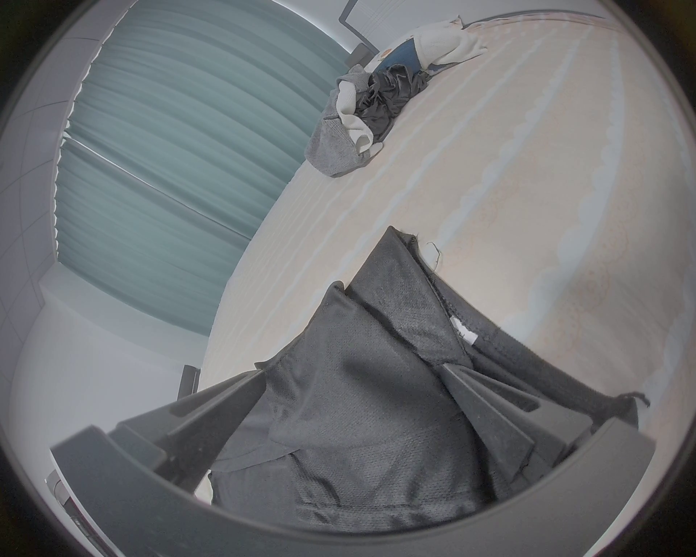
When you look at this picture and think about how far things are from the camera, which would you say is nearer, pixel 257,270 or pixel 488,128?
Pixel 488,128
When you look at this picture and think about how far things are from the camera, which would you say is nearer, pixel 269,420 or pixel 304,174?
Pixel 269,420
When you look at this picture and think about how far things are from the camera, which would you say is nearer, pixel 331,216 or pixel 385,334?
Pixel 385,334
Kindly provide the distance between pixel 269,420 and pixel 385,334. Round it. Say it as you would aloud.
Eighteen centimetres
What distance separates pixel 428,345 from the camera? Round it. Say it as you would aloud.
Ten centimetres
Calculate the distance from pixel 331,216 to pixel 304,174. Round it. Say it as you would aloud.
Fifty-eight centimetres
